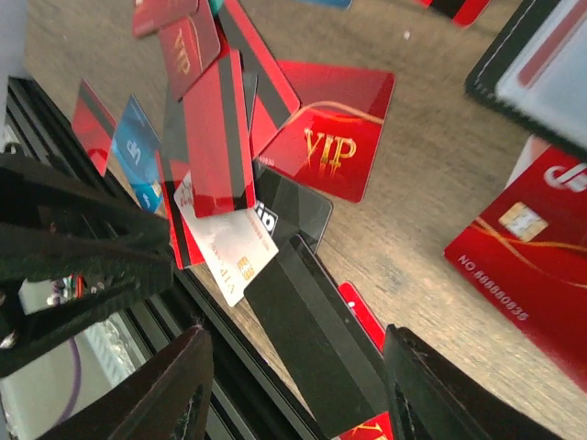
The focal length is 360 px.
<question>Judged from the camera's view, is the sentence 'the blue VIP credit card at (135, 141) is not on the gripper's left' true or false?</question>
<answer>False.</answer>
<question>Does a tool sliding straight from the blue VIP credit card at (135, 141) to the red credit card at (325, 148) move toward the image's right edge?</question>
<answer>Yes.</answer>
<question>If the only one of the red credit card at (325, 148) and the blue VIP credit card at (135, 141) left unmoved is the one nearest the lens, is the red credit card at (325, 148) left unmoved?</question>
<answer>Yes.</answer>
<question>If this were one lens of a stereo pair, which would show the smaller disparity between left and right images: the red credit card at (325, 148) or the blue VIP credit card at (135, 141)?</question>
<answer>The blue VIP credit card.</answer>
